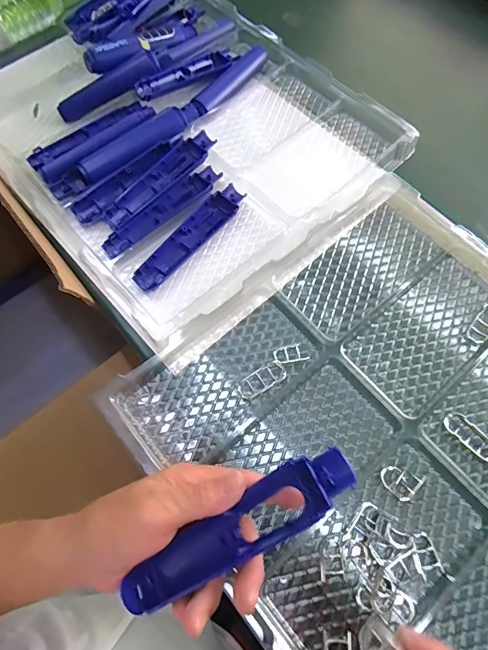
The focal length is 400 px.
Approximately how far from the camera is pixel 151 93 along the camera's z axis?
0.542 metres

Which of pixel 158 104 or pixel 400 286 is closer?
pixel 400 286

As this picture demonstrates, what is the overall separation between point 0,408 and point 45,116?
53.8 cm

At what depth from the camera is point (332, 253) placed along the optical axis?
0.475 m

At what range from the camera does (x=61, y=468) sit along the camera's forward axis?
0.558m

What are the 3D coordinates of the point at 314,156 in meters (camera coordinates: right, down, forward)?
(0.094, -0.226, 0.540)

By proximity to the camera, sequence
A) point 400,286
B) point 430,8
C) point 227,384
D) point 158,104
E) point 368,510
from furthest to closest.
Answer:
point 430,8
point 158,104
point 400,286
point 227,384
point 368,510

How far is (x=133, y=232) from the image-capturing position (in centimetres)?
48.6

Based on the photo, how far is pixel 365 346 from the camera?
1.414 ft

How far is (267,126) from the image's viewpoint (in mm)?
557

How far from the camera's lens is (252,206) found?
0.506m

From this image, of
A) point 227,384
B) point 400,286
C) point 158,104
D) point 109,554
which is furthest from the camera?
point 158,104

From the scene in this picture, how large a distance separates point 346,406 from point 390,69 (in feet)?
2.275

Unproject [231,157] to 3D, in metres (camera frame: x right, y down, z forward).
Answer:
(-0.016, -0.221, 0.531)

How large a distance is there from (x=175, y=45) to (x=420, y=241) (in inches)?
17.28

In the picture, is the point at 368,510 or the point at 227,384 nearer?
the point at 368,510

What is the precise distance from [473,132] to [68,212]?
72.5 cm

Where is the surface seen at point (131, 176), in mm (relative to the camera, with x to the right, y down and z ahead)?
(-140, -184, 501)

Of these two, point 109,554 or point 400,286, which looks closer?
point 109,554

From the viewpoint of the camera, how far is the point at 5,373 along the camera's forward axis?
0.783 m

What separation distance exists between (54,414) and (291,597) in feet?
1.241

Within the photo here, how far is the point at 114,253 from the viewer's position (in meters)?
0.465

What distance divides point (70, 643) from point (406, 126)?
2.186 ft
